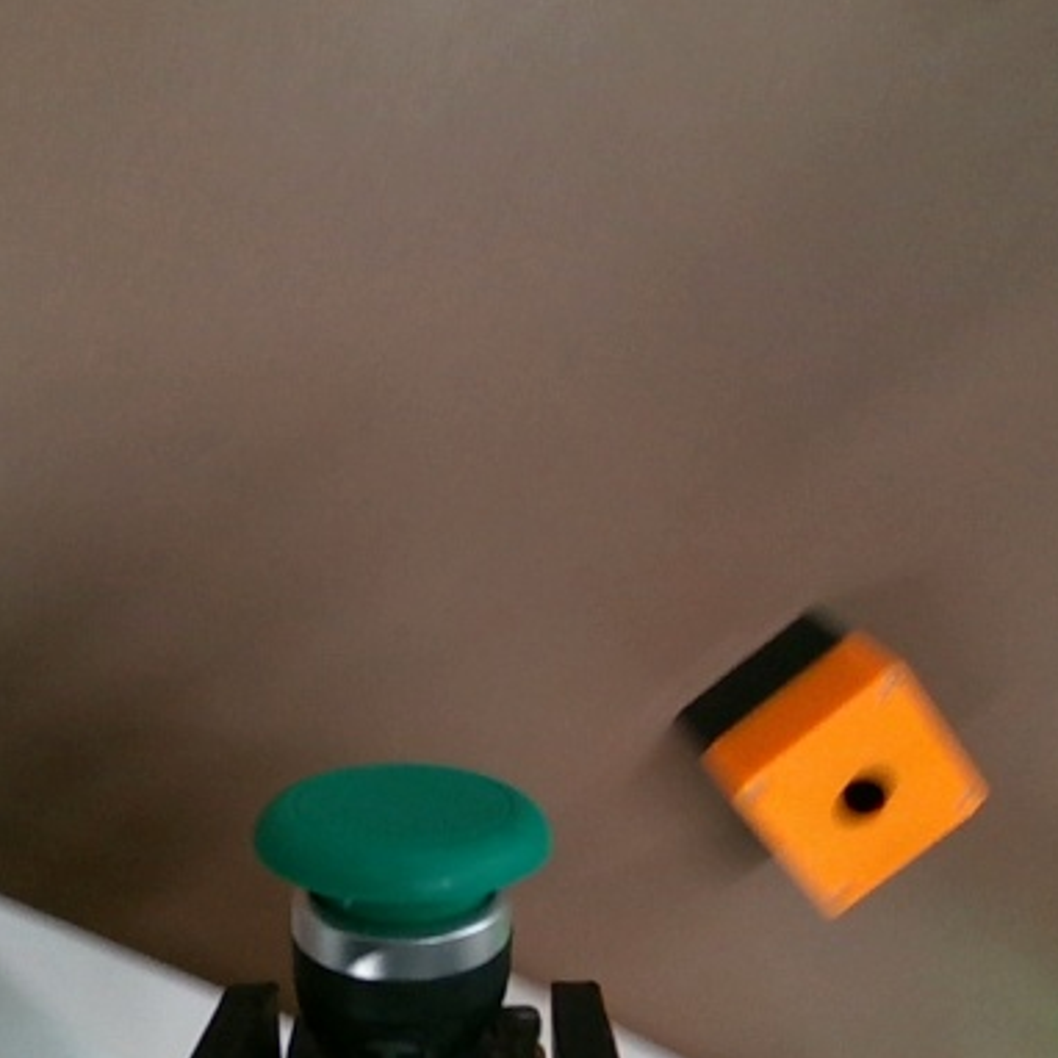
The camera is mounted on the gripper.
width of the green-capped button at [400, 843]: 0.037 meters
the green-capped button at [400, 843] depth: 0.132 meters
